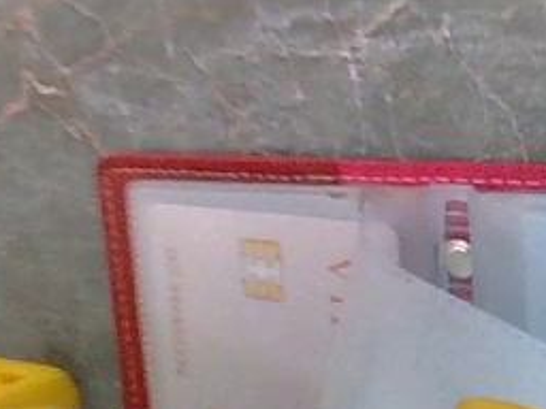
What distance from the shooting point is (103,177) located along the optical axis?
0.18 m

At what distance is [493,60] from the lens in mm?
132

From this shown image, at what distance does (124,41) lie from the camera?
0.574 ft

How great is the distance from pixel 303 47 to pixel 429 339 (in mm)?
56

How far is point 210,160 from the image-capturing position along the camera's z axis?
16.5 cm

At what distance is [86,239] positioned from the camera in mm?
196

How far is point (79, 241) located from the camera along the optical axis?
0.20m

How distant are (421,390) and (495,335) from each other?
0.058ft

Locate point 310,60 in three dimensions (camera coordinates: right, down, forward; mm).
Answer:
(7, -26, 151)

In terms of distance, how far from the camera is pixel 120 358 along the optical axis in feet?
0.62

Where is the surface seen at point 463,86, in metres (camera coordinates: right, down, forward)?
(0.031, -0.020, 0.136)

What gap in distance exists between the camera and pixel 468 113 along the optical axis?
137 millimetres

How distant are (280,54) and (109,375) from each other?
0.09m

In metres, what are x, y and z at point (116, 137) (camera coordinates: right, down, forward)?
(-0.035, -0.015, 0.183)

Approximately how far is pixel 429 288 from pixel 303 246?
2.5cm

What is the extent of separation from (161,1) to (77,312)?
0.08 meters

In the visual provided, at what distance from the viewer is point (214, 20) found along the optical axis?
16.1 centimetres

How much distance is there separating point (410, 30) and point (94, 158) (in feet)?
0.27

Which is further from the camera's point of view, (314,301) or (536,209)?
(314,301)
